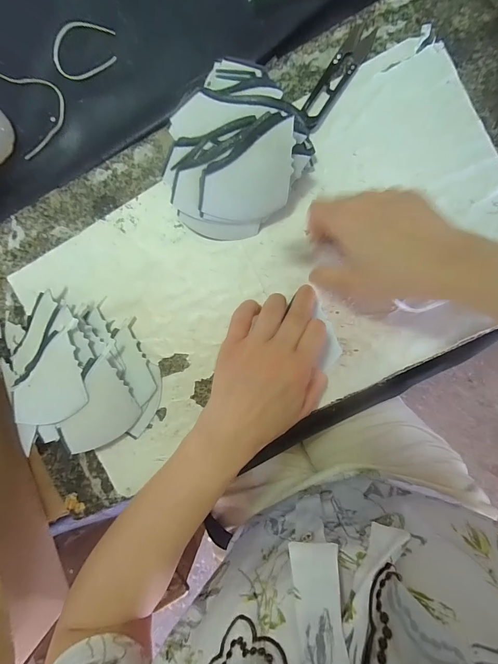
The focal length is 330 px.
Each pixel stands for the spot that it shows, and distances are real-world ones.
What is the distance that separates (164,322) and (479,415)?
112.2 cm

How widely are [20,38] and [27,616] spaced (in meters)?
0.561

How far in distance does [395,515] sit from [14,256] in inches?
16.56

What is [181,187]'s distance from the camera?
28.3 centimetres

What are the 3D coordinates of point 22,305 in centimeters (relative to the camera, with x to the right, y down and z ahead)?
(-22.9, -2.6, 33.6)

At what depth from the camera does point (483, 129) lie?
0.287 metres

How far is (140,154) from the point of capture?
1.036 feet

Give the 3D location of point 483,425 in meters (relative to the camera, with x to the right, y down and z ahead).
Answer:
(0.745, 0.298, 1.055)

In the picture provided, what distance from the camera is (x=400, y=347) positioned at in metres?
0.302

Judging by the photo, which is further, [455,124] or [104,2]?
[104,2]

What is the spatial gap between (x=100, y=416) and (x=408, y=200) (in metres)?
0.314

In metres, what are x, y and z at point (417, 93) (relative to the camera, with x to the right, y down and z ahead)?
(0.147, -0.208, 0.290)

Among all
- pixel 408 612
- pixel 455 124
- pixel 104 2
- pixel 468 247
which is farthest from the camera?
pixel 104 2

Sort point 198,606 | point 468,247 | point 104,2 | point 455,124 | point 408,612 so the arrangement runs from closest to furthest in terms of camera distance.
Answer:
point 408,612
point 468,247
point 198,606
point 455,124
point 104,2

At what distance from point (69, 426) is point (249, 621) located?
21.3 centimetres

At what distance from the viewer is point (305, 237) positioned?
0.305m

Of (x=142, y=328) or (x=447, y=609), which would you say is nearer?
(x=447, y=609)

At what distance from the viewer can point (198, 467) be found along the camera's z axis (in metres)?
0.257

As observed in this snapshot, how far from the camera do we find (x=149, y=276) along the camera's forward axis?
322 mm

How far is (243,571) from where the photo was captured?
0.262 meters

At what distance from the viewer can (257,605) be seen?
0.218 m

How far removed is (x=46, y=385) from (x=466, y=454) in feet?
3.999

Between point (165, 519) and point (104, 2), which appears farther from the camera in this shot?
point (104, 2)
